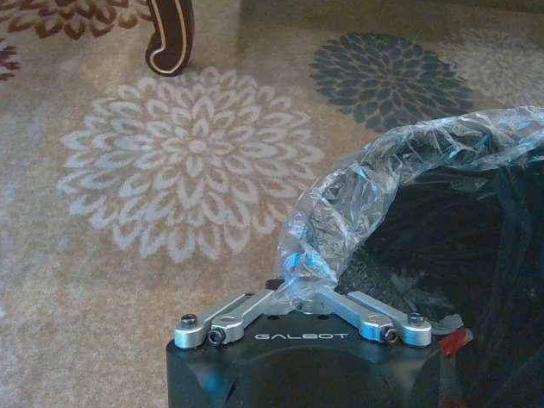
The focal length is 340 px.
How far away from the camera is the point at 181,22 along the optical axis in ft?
2.03

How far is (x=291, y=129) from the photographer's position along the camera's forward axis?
66.0 cm

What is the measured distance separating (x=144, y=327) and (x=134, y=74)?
513 millimetres

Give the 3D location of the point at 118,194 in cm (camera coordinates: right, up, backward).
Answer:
(-24.5, 1.5, -54.2)

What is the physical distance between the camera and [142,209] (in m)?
0.53

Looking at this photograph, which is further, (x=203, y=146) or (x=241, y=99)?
(x=241, y=99)

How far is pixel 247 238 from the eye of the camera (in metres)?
0.53

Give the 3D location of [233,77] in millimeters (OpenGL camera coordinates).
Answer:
(-82, 270, -726)

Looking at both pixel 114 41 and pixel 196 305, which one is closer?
pixel 196 305

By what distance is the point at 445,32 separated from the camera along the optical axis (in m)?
0.93

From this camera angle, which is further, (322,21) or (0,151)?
(322,21)

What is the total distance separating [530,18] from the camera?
3.336 ft

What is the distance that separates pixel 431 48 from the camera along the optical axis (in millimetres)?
872

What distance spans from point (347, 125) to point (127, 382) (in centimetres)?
56.8

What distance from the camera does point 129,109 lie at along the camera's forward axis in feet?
2.11

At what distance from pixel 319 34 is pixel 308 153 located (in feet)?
1.30

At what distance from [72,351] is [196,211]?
0.807 feet
